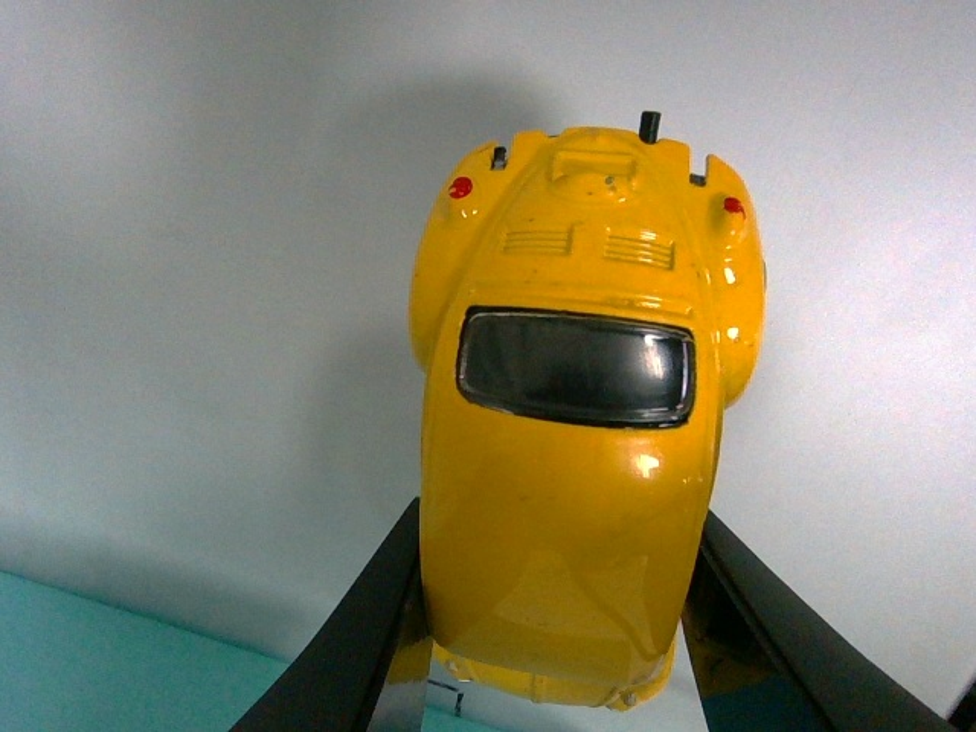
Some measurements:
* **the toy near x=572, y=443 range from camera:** 65 millimetres
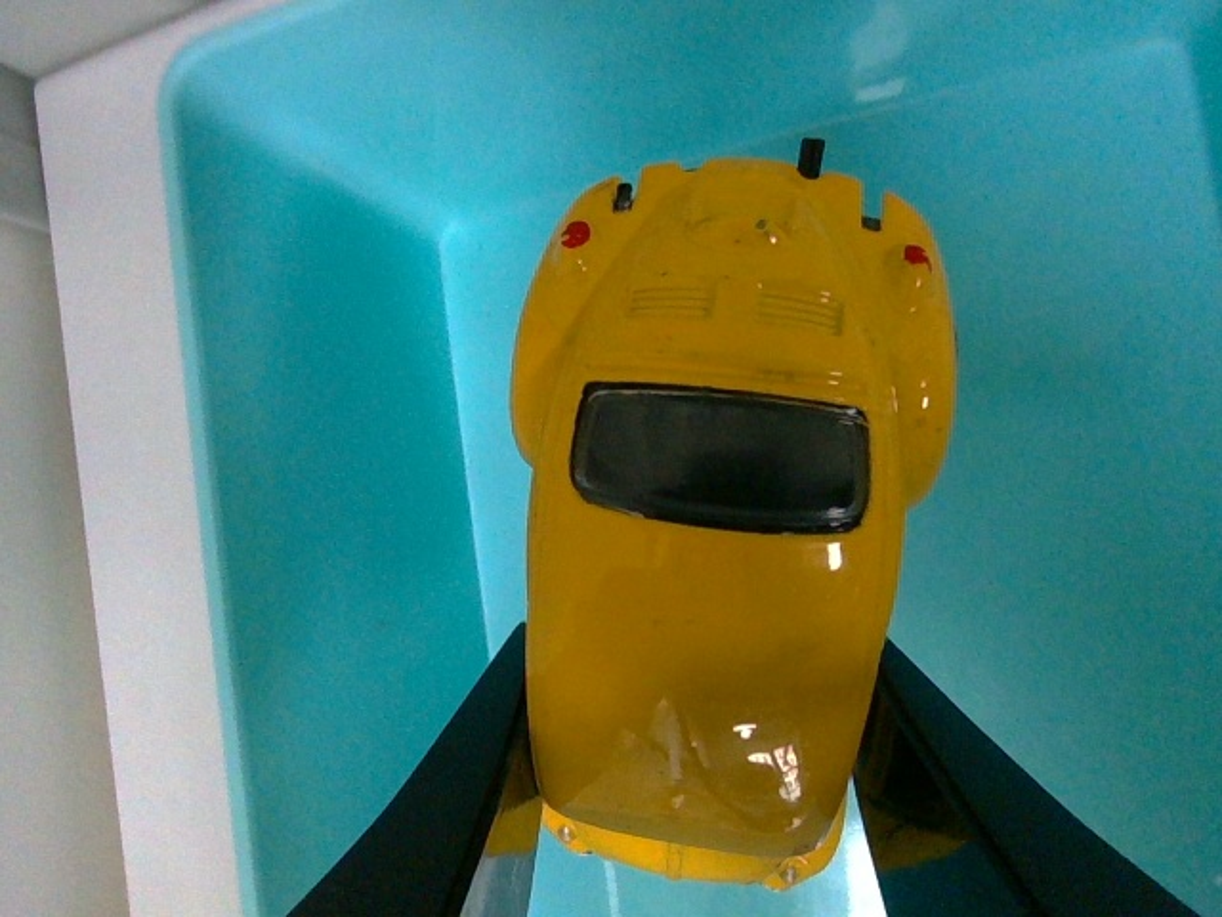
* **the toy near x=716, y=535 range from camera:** 69 millimetres
